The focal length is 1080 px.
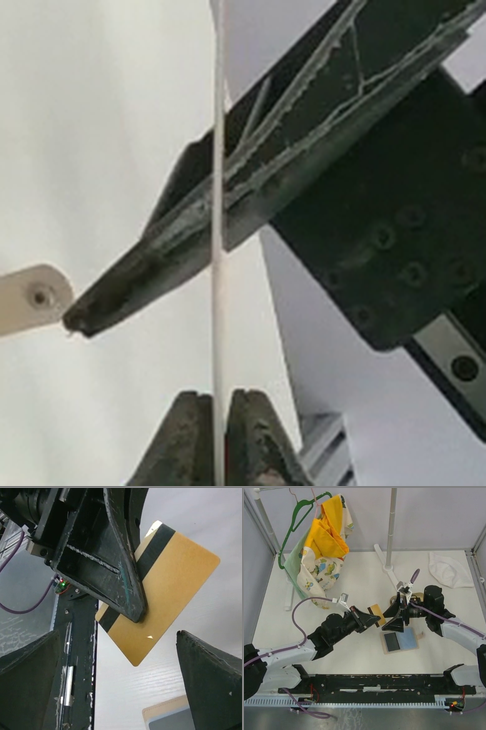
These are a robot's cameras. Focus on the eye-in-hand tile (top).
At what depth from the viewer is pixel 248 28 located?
0.75 m

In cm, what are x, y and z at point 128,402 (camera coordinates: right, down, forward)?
(-5.3, 7.4, 49.4)

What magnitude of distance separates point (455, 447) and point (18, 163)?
43.6cm

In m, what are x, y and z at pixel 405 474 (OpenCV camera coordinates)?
(0.118, 0.169, 0.778)

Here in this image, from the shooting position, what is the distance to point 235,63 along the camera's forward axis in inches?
29.66

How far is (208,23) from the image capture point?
0.66 metres

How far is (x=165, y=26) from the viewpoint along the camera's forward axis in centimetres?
60.1

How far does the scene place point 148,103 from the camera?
1.862 feet

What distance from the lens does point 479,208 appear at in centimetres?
20.8

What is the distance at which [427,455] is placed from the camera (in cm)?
76.9

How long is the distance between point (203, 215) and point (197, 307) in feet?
1.38

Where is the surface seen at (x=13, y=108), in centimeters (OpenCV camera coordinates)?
(-9.5, -5.5, 44.7)

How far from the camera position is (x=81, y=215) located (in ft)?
1.58

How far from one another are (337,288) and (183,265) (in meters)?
0.07

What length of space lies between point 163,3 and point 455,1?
1.436 feet

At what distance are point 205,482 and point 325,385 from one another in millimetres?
679

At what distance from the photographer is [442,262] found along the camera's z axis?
21.3 cm
